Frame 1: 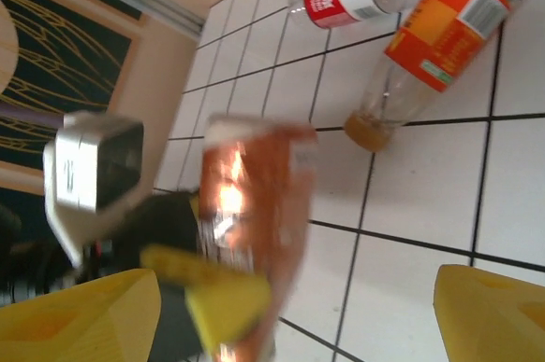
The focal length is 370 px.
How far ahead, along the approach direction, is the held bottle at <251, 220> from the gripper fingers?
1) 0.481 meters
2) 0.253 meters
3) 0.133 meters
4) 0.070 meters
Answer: 4
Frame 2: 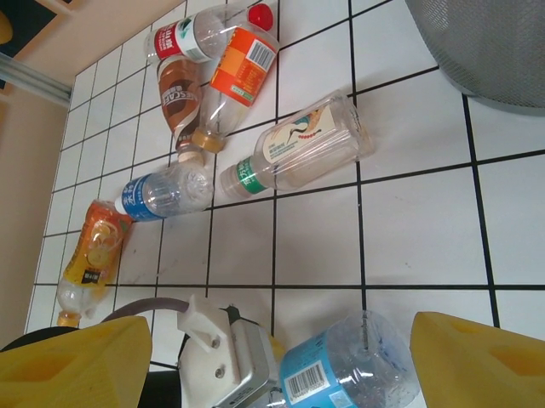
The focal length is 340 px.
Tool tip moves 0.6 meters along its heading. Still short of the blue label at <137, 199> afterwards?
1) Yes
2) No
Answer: 2
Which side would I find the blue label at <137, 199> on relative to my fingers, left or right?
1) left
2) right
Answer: 1
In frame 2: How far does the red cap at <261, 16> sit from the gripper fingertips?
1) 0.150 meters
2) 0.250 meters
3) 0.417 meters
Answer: 3
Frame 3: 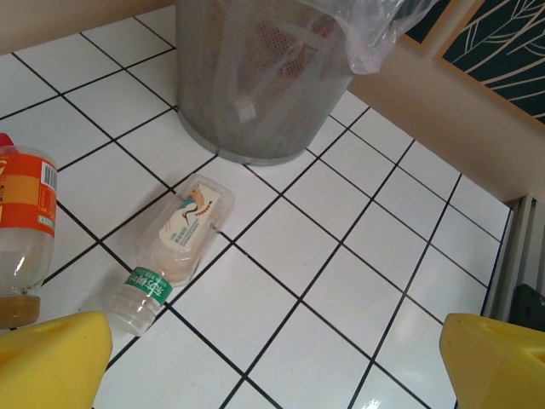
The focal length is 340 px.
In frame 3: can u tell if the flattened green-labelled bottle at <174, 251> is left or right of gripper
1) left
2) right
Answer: 1
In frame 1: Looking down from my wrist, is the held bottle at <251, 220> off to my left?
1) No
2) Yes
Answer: 2
